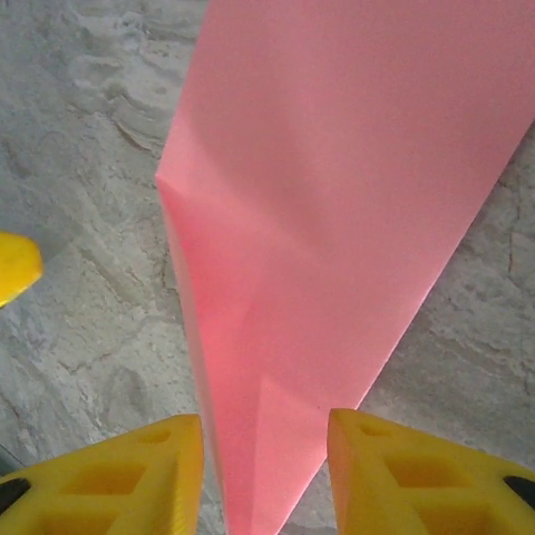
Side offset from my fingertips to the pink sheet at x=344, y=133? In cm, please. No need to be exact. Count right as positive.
2
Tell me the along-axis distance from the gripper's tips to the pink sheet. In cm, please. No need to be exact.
5
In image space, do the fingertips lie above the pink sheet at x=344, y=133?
no
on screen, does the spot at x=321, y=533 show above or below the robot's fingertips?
below
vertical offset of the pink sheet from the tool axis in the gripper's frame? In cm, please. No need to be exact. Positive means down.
-6
